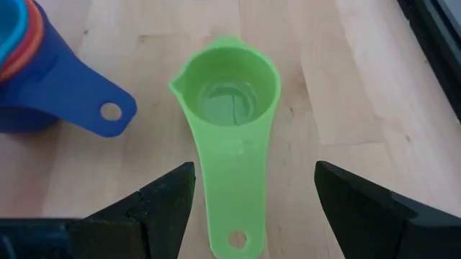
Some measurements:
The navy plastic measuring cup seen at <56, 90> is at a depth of 12.5 centimeters.
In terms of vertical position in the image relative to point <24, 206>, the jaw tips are further up.
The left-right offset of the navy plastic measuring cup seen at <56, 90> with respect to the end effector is 10.4 centimeters left.
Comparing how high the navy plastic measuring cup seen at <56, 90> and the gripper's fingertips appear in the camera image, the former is higher.
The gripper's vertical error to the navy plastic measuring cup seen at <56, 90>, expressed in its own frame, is 3.3 centimeters up.
